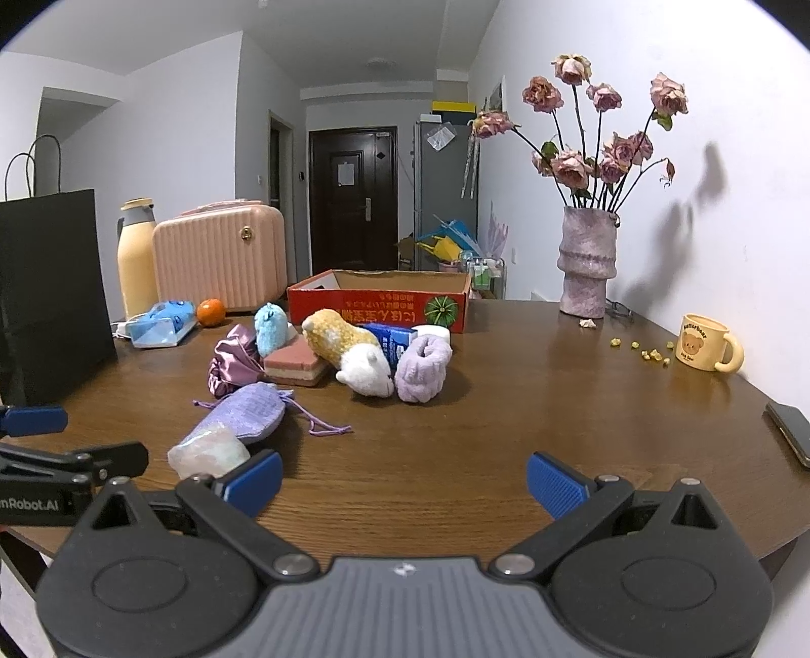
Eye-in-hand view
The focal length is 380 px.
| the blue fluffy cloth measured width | 1.7 in |
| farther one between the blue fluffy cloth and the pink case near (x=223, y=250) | The pink case |
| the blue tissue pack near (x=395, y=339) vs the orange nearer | The blue tissue pack |
